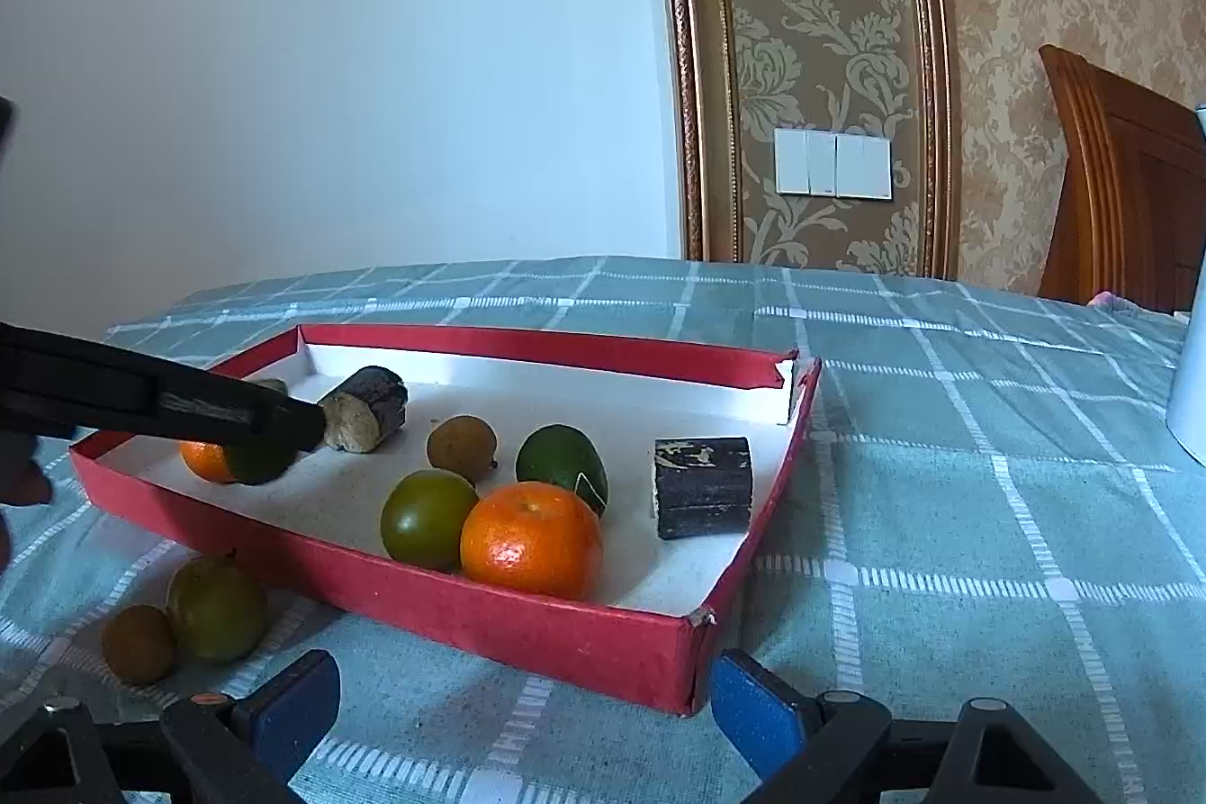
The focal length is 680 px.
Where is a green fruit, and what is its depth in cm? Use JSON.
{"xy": [560, 457], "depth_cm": 24.4}
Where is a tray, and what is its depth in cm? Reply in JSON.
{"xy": [640, 640], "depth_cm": 16.0}
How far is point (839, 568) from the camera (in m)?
0.217
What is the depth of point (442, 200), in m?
0.885
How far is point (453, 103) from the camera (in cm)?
81.4
